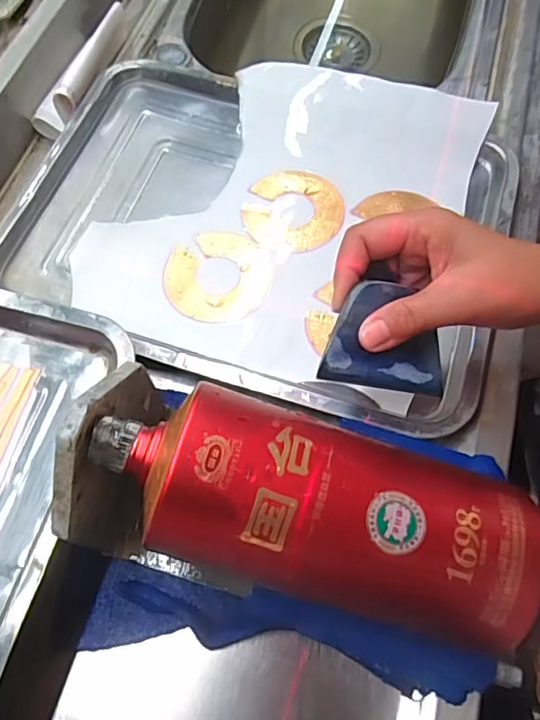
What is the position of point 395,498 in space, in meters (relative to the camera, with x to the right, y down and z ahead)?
(0.055, 0.060, 0.243)

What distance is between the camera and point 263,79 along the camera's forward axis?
1.648 feet

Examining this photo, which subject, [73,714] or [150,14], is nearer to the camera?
[73,714]

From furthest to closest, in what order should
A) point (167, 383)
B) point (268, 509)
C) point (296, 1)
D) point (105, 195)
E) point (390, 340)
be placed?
point (296, 1)
point (105, 195)
point (167, 383)
point (390, 340)
point (268, 509)

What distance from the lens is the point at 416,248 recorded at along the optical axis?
1.002 feet

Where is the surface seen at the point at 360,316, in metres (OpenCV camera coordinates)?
(0.050, -0.024, 0.306)

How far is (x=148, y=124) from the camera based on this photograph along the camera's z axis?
0.501 metres

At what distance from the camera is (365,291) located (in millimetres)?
308

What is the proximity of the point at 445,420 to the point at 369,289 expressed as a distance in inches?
4.47

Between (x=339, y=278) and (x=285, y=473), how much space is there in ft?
0.410

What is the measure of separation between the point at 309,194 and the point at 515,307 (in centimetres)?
22.6

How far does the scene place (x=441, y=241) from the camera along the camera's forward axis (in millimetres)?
297

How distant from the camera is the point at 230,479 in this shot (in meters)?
0.231

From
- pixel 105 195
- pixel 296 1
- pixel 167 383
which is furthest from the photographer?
pixel 296 1

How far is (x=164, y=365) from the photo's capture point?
390 mm

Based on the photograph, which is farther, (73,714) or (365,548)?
(73,714)

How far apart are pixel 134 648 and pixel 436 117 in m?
0.475

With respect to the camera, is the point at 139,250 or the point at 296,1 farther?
the point at 296,1

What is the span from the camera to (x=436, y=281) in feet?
0.968

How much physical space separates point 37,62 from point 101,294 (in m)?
0.289

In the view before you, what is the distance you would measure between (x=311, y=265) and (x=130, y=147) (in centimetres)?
20.5

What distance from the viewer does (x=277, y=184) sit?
1.536 feet

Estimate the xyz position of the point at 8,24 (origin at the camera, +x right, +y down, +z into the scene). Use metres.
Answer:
(-0.256, -0.328, 0.527)
